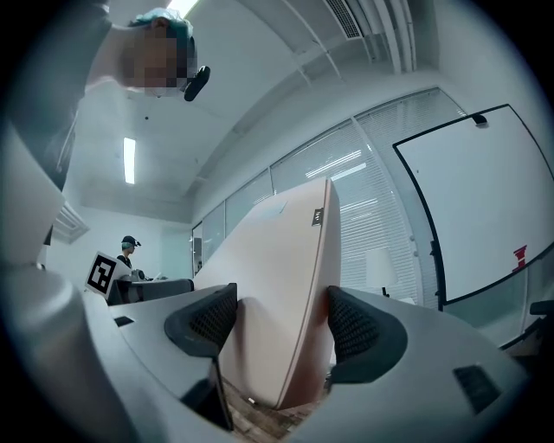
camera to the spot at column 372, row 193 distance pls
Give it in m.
0.851 m
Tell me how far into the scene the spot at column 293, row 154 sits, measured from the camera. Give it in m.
1.404 m
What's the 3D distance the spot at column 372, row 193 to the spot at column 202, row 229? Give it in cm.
309.1 cm
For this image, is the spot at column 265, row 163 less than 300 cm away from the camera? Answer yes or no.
yes
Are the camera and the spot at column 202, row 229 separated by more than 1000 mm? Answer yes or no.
yes
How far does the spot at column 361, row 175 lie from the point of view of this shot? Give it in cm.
91.9 cm
